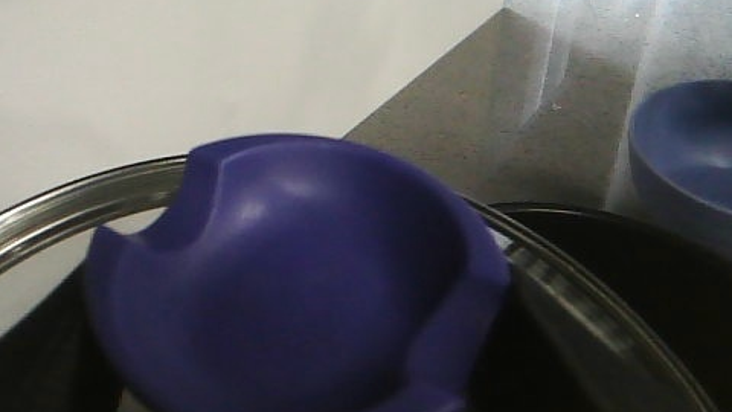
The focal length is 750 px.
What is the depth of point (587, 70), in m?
0.751
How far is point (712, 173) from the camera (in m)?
0.497
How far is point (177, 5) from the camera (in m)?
0.416
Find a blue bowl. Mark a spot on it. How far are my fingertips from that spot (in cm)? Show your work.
Where the fingertips would meet: at (303, 310), depth ≈ 11.6 cm
Blue bowl: at (302, 310), depth ≈ 11.0 cm
Forward = object depth - fingertip depth = 11.0 - 11.6 = -0.6 cm
Right of the fingertips ≈ 0.0 cm
Down from the fingertips ≈ -0.2 cm
Total distance = √(forward² + right² + down²) = √((-0.6)² + 0.0² + (-0.2)²) = 0.6 cm
